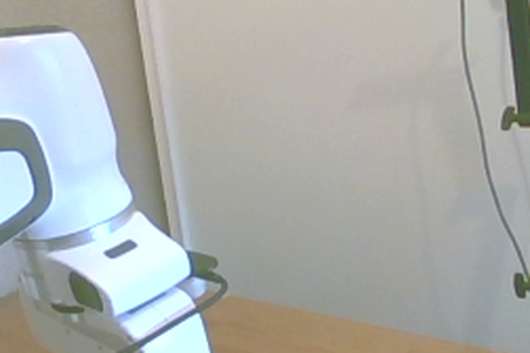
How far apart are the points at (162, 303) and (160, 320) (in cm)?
1.2
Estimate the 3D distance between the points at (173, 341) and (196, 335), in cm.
1.7
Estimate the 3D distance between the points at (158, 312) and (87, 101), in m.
0.138
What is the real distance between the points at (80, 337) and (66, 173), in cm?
13.8
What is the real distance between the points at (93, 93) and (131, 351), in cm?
16.7
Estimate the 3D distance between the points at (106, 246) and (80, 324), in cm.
8.7
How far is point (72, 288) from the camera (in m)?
0.523
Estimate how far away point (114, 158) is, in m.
0.542
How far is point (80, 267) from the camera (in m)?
0.515
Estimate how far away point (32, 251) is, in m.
0.533
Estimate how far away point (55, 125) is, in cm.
50.4
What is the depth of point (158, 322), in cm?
50.5
